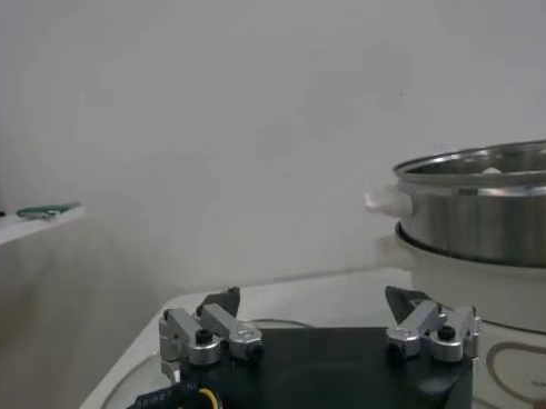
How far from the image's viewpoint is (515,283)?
0.274m

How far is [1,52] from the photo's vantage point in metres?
0.695

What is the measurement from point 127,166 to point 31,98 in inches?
8.39

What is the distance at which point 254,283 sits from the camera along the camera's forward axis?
73.7 cm

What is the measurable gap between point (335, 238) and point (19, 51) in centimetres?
67.8

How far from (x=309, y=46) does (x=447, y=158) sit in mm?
323

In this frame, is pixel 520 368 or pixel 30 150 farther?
pixel 30 150

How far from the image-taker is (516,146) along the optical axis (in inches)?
18.72

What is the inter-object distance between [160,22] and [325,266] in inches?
21.29

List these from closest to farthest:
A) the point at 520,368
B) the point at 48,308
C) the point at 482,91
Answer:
1. the point at 520,368
2. the point at 482,91
3. the point at 48,308

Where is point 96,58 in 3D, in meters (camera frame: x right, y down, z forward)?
(-0.321, -0.265, 0.682)

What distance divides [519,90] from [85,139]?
2.648ft

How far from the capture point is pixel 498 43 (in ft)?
2.015

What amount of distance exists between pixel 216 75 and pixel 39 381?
762mm

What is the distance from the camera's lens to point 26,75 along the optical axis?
2.295 ft

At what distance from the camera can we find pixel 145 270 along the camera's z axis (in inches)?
29.69

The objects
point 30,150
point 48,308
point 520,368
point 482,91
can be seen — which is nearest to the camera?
point 520,368

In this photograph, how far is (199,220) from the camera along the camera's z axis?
724 mm

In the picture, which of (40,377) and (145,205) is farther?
(40,377)

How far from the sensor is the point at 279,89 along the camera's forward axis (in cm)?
66.3

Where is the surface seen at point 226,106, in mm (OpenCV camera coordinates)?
(-85, -180, 678)

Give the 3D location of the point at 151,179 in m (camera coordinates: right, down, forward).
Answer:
(-0.232, -0.048, 0.717)

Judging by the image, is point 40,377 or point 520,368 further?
point 40,377
